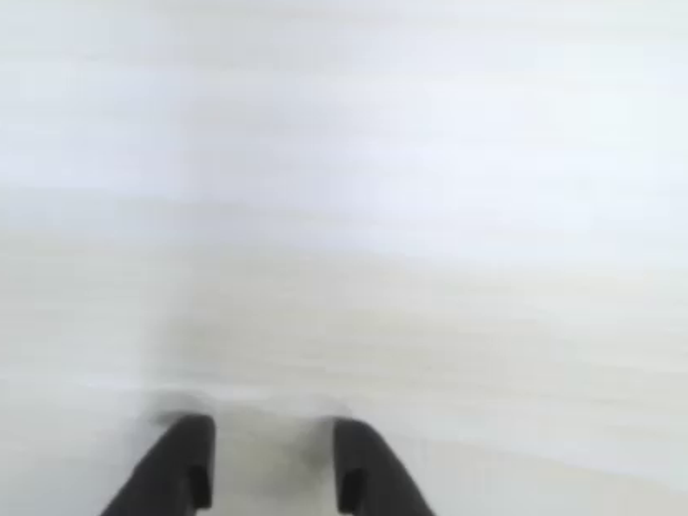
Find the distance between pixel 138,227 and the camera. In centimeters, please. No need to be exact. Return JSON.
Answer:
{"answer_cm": 12}
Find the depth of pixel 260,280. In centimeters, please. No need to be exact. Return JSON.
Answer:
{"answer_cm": 12}
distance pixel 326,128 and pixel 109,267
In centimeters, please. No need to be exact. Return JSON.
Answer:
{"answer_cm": 6}
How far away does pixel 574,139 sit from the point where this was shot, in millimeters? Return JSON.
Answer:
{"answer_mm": 139}
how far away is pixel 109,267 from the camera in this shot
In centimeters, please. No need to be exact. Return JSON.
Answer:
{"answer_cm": 12}
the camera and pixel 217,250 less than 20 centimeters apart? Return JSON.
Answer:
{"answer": true}
